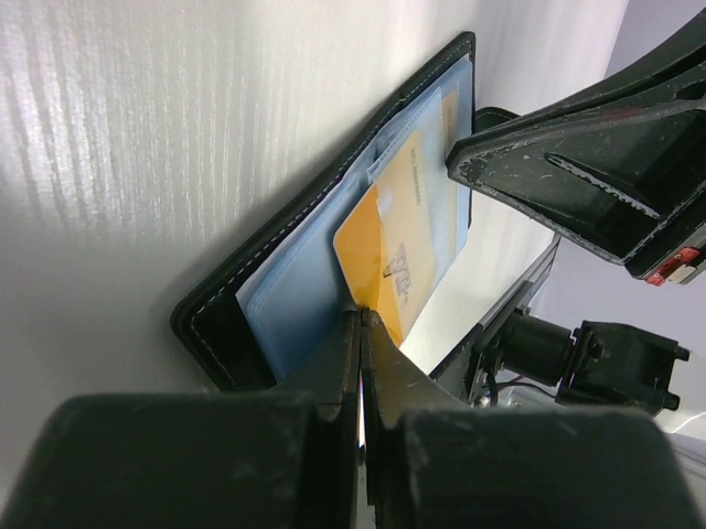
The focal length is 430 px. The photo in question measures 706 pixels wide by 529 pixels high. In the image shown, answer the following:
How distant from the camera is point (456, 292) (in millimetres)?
285

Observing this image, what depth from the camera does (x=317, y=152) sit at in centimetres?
11.8

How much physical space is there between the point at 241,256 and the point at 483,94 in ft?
0.536

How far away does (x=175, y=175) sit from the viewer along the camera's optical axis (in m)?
0.084

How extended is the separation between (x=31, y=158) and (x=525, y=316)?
17.67 inches

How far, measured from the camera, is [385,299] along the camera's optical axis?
0.525 ft

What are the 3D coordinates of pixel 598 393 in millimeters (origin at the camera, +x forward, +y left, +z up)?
(375, -211, -113)

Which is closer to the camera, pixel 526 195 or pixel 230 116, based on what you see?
pixel 230 116

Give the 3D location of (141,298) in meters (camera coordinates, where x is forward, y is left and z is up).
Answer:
(0.086, 0.044, -0.007)

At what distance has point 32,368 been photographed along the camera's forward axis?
2.85 inches

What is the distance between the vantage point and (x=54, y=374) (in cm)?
7.6

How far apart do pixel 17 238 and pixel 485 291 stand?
1.110 ft

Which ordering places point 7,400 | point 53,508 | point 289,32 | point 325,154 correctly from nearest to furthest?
point 53,508 < point 7,400 < point 289,32 < point 325,154

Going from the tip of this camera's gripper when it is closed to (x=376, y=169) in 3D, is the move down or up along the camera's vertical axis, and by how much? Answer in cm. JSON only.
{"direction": "up", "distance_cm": 4.8}

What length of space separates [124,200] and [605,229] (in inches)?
6.97

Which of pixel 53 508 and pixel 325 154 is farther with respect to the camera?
pixel 325 154

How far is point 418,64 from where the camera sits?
0.149 m

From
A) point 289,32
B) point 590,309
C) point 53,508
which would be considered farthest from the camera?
point 590,309

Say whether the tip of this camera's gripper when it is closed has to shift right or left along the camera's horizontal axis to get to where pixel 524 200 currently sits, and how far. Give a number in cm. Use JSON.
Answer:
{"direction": "right", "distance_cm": 6.7}

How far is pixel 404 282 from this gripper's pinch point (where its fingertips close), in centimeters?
3.1

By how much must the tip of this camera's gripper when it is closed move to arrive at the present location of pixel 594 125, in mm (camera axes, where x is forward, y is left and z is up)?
(0, -81, 68)

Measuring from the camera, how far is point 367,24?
0.119 metres

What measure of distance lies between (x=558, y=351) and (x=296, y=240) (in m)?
0.382

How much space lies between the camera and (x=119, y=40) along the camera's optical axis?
68mm

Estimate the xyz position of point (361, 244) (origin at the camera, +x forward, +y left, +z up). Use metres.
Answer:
(0.135, -0.001, 0.007)

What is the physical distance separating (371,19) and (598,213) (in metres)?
0.121

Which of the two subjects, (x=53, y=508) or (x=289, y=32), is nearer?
(x=53, y=508)
